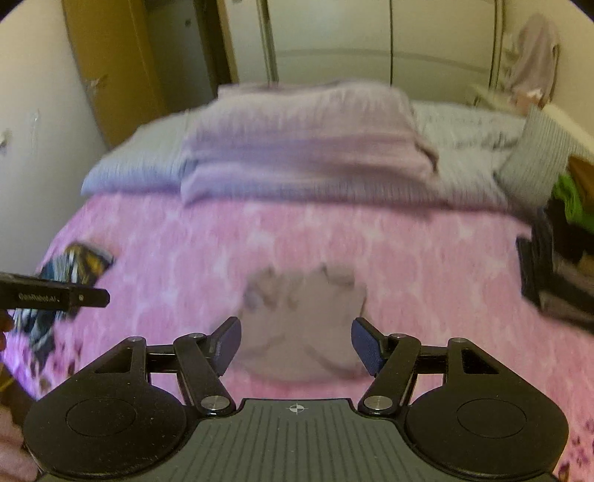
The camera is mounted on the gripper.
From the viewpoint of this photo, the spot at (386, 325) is 0.500 meters away.
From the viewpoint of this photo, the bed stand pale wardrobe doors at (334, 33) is 1.573 meters away.
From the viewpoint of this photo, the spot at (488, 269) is 0.546 meters away.
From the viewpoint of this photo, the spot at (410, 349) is 0.082 meters away.
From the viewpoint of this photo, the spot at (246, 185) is 0.793 meters away.
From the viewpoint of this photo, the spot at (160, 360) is 0.081 meters away.
